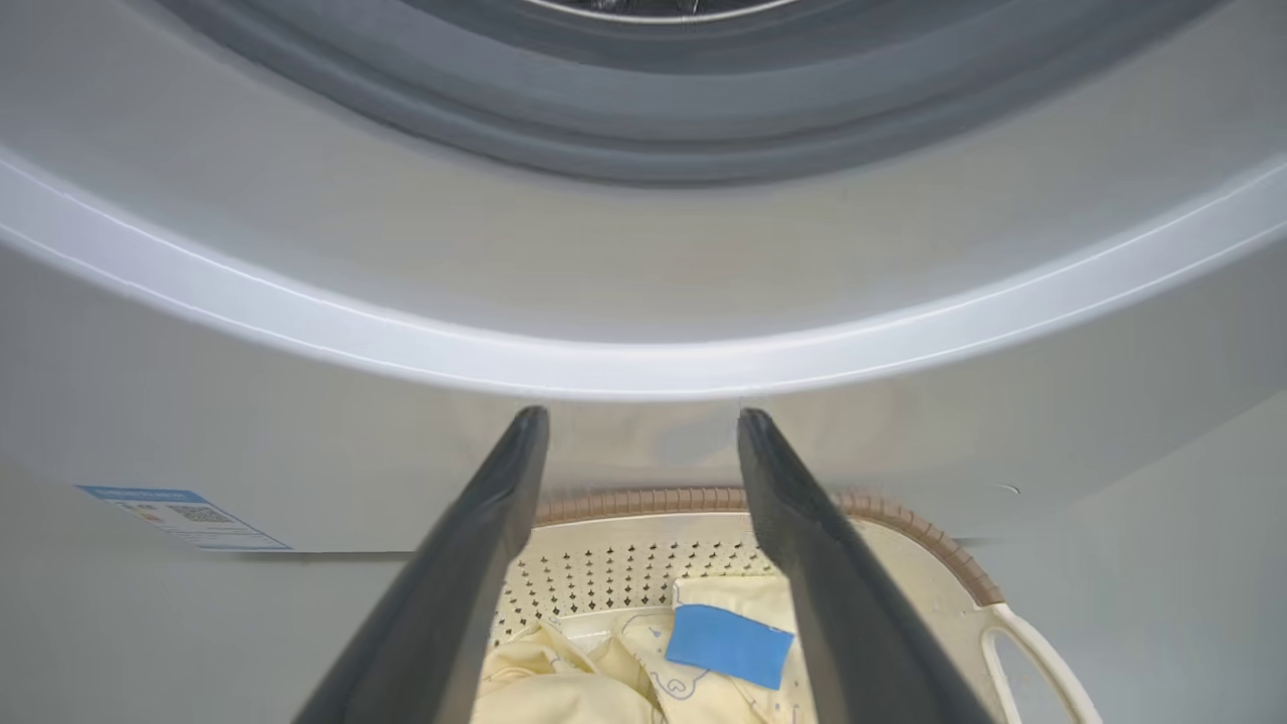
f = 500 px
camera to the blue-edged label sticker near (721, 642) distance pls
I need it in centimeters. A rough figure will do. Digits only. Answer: 27
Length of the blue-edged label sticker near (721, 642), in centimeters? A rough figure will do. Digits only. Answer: 6
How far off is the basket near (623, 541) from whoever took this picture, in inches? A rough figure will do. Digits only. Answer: 10
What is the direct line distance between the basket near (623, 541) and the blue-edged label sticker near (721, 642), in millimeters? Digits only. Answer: 78
